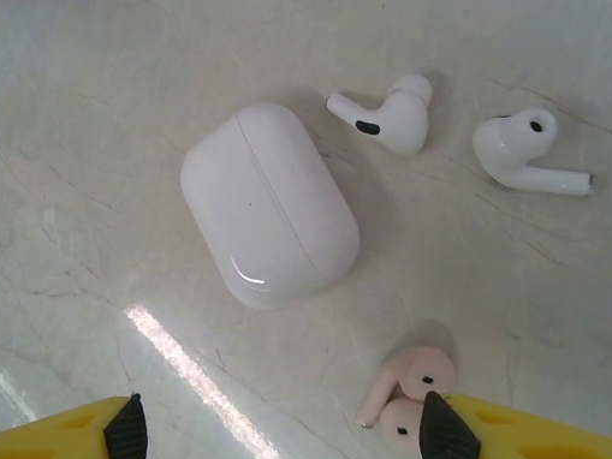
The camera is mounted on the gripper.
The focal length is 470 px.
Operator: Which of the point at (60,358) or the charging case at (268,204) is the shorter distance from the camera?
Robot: charging case at (268,204)
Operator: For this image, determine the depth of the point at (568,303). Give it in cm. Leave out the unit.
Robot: 13.2
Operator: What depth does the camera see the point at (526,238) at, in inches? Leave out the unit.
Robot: 5.3
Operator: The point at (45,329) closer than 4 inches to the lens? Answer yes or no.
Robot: No
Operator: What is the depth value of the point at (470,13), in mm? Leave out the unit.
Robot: 143
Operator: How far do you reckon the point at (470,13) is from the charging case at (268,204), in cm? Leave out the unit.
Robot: 8.2
